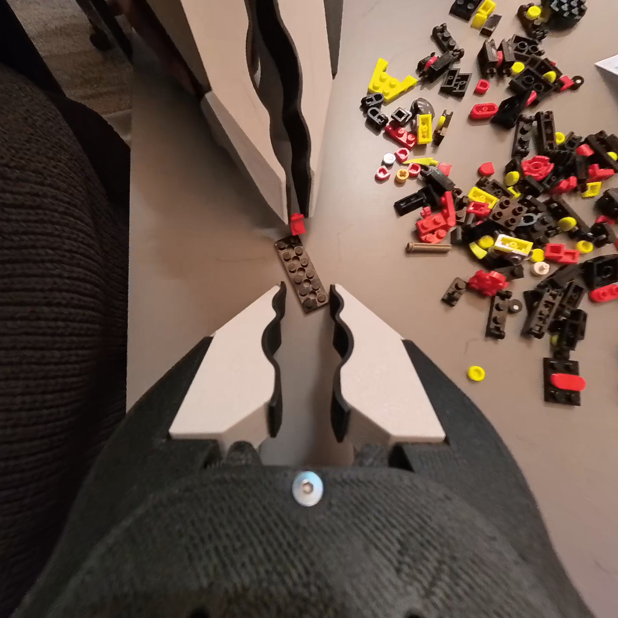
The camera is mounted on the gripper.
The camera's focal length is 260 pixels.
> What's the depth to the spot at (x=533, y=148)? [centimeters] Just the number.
16.7
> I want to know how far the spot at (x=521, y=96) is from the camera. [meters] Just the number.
0.163
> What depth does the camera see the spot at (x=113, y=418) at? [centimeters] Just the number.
15.0
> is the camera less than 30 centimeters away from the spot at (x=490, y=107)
yep
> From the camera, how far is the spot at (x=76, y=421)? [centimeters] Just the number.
12.6
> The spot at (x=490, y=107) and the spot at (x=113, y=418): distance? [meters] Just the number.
0.304
